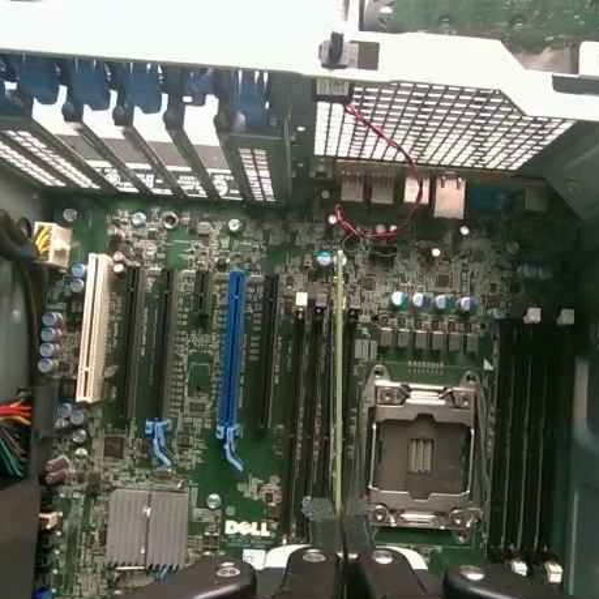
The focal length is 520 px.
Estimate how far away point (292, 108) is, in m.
0.222
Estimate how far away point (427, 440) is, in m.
0.307
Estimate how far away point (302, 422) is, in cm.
30.6
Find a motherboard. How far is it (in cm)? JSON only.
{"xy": [210, 410], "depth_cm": 30.7}
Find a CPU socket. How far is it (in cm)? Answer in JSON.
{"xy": [424, 446], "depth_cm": 30.6}
